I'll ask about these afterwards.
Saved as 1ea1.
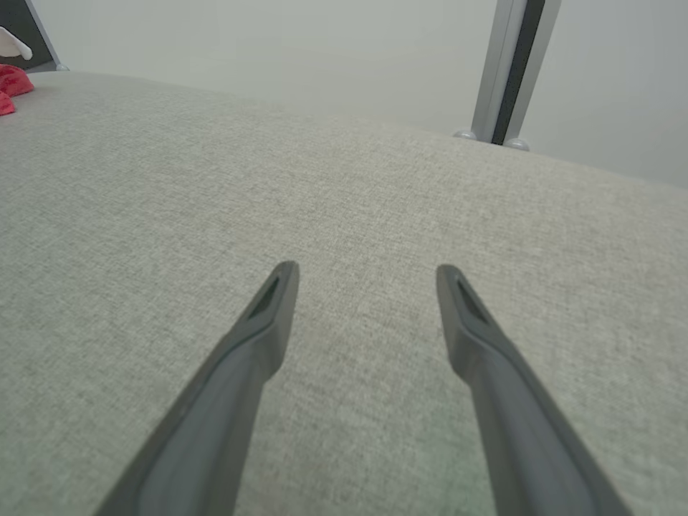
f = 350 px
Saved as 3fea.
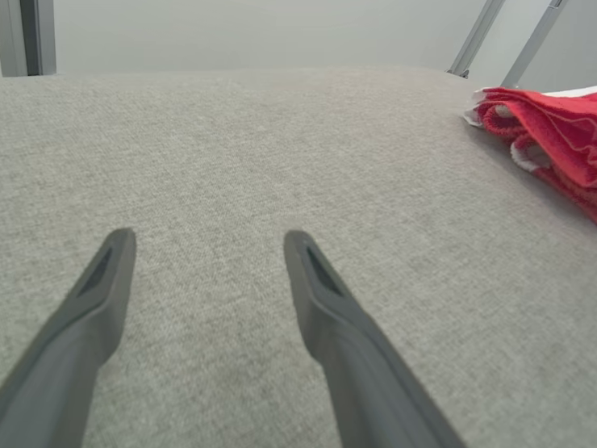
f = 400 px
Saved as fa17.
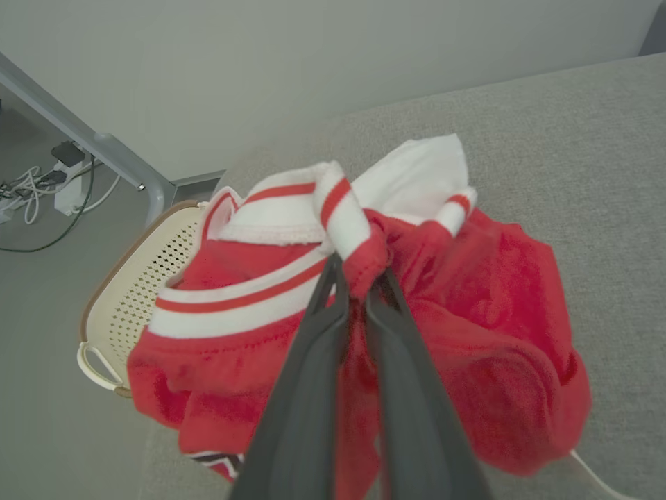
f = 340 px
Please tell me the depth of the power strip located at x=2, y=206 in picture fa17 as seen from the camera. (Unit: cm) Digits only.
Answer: 115.4
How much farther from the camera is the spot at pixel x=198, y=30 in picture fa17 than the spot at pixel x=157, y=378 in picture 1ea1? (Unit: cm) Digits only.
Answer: 37.8
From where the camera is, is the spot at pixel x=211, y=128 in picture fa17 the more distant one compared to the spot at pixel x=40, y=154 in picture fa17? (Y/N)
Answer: N.
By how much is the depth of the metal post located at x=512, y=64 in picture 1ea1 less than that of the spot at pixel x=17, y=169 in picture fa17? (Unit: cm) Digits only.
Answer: 76.0
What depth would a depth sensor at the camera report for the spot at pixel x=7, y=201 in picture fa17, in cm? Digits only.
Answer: 115.3
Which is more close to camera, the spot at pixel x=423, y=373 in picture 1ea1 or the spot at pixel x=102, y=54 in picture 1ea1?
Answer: spot at pixel x=423, y=373 in picture 1ea1
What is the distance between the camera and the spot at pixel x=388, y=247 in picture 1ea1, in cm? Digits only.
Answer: 15.3
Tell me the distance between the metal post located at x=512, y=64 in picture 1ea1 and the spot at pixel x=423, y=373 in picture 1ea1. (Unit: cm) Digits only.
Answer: 49.5
